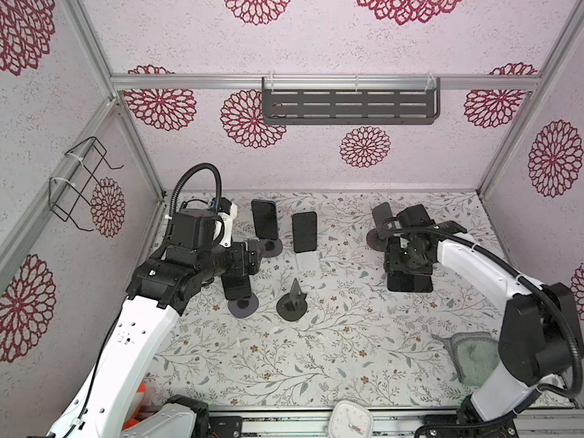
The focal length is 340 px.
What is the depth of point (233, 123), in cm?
107.1
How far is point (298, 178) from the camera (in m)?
1.242
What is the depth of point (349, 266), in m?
1.040
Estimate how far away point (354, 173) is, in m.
1.237
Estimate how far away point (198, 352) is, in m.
0.877
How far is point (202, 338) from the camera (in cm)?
89.8
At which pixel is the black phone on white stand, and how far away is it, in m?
(305, 221), 0.952 m
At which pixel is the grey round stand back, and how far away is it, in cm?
(266, 247), 106.5 cm
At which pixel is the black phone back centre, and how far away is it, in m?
(266, 222), 0.996 m
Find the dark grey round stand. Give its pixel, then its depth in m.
(292, 305), 0.880 m
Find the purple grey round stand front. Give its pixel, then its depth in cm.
(245, 306), 95.6 cm
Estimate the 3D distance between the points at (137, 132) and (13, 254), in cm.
56.9
